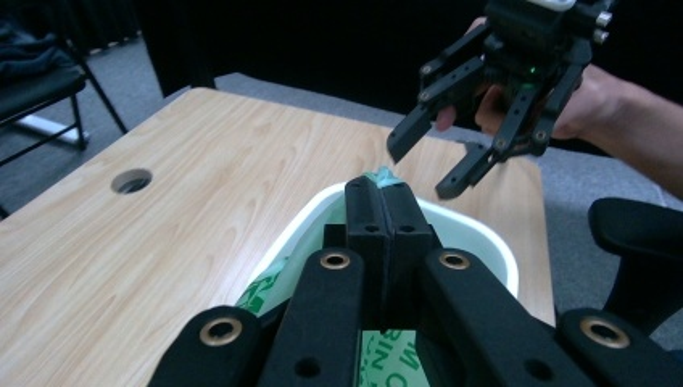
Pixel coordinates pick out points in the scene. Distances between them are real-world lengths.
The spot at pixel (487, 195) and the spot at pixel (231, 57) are 3.9 ft apart.
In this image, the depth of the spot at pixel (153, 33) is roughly 4.2 ft.
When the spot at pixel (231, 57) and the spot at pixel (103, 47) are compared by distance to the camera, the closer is the spot at pixel (231, 57).
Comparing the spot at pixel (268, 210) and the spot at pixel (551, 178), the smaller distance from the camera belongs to the spot at pixel (268, 210).
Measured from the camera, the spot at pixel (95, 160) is 1.6 ft away.
